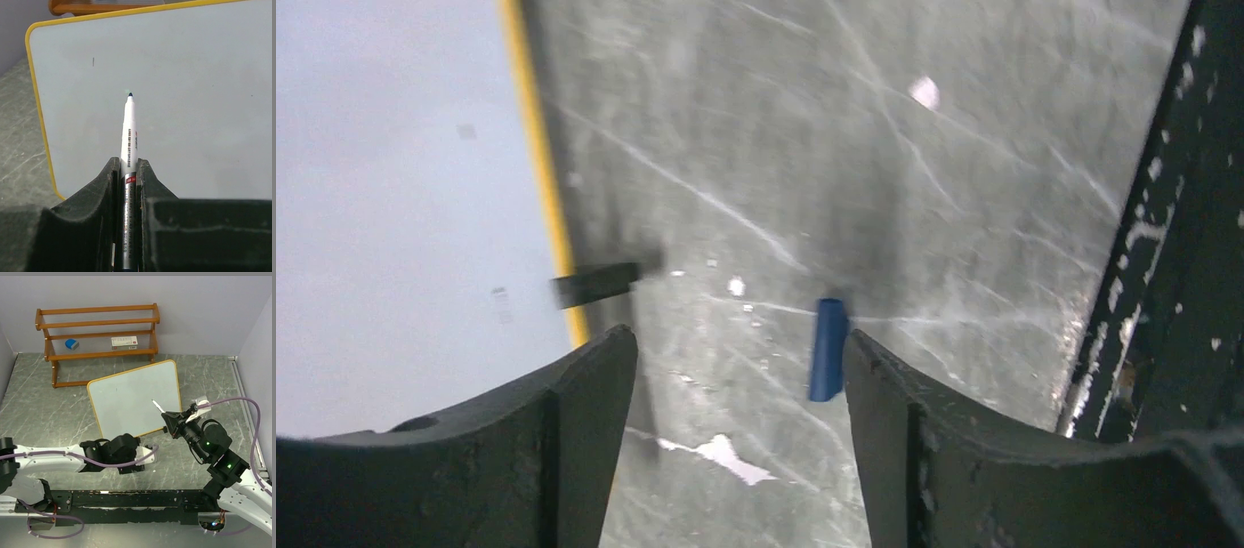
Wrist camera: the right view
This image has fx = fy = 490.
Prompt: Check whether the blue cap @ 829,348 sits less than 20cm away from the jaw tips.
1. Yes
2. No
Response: 1. Yes

